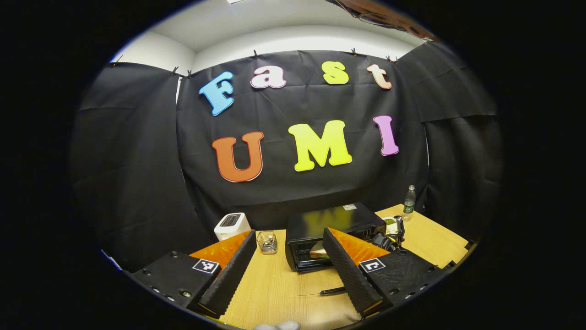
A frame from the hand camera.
Is the distance from the camera to the surface at column 339, row 243 smaller than the distance from the camera to the surface at column 344, row 164?
1) No 2) Yes
-> 2) Yes
Is the distance from the camera to the surface at column 319, row 172 smaller than the distance from the camera to the surface at column 221, row 267?
1) Yes 2) No
-> 2) No
How far is it from the surface at column 233, row 101 over to the surface at column 221, row 267?
1) 495 millimeters 2) 864 millimeters
-> 2) 864 millimeters
From the camera, how far is the surface at column 349, row 107?
1) 2896 millimeters 2) 728 millimeters 3) 1154 millimeters 4) 1828 millimeters
-> 2) 728 millimeters
I'd like the distance from the camera to the surface at column 233, row 101.
1) 1213 millimeters 2) 2078 millimeters 3) 708 millimeters
-> 3) 708 millimeters
What's the camera depth reading for the surface at column 322, row 69?
1) 1194 millimeters 2) 699 millimeters
-> 2) 699 millimeters
Estimate the true distance between the surface at column 339, row 243 and the surface at column 349, row 107.
1) 1756 millimeters 2) 838 millimeters 3) 579 millimeters 4) 1213 millimeters
-> 2) 838 millimeters
